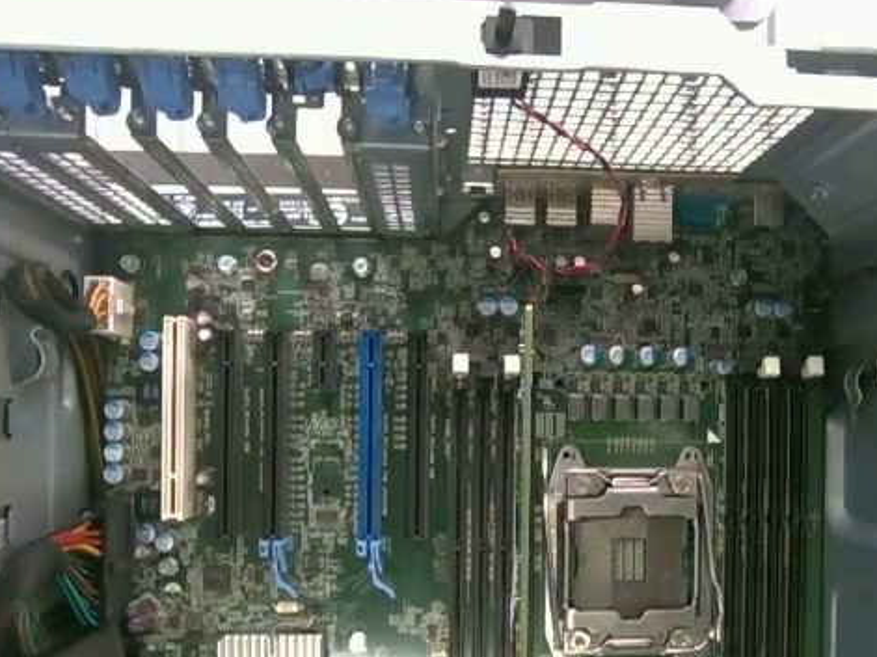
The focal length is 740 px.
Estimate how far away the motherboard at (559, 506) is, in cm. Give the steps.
True size: about 30.4 cm
Edge pixels: (137, 536), (820, 488)
Size in pixels = sqrt((820 - 137)^2 + (536 - 488)^2) = 685 px
Distance = focal length * true size / size in pixels = 740 * 30.4 / 685 = 32.8 cm
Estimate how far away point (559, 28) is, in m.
0.18
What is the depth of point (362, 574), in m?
0.32
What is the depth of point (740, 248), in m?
0.34
